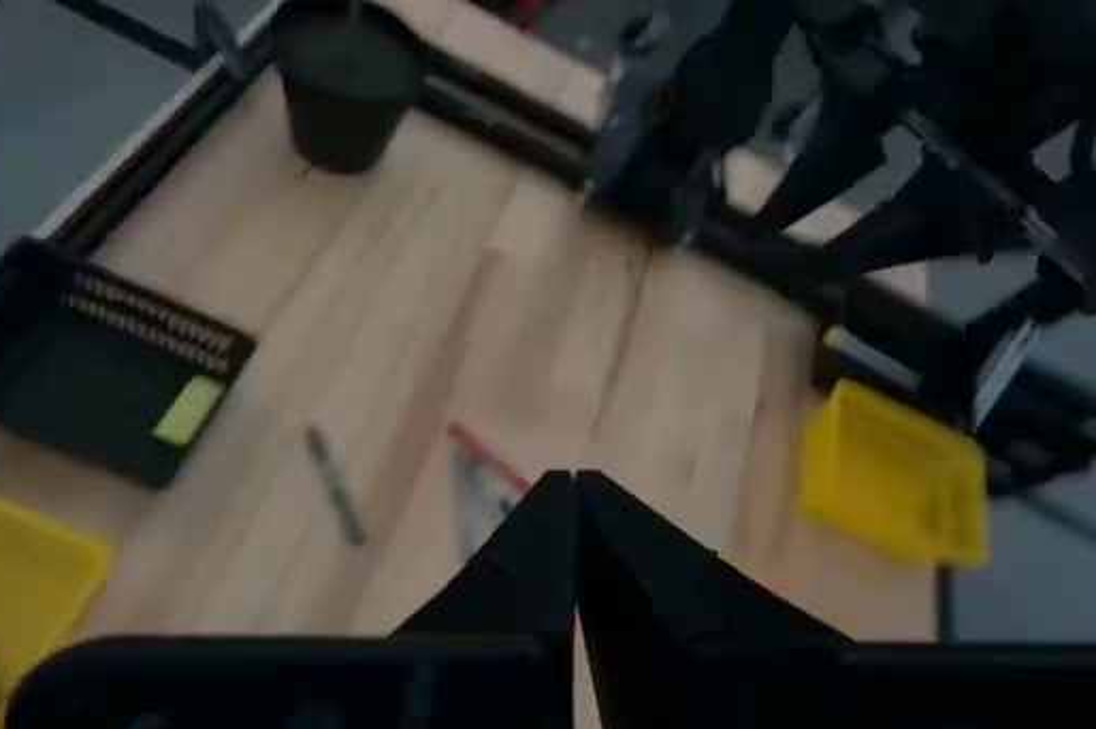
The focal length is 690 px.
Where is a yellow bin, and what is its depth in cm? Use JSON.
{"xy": [892, 470], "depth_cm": 63.4}
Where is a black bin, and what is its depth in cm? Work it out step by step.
Location: (62, 352)
Edge pixels: (35, 441), (112, 275)
Size in the image = sqrt((112 - 35)^2 + (441 - 275)^2) = 183 px
Physical size ≈ 11.0 cm
Distance from the camera = focal length * physical size / size in the image = 690 * 11.0 / 183 = 41.5 cm
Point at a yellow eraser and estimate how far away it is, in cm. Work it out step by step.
Location: (186, 414)
Edge pixels: (167, 442), (211, 379)
Size in the image = sqrt((211 - 167)^2 + (442 - 379)^2) = 77 px
Physical size ≈ 4.9 cm
Distance from the camera = focal length * physical size / size in the image = 690 * 4.9 / 77 = 43.9 cm
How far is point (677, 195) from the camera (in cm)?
64.8
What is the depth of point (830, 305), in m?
0.696
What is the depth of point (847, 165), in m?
0.311
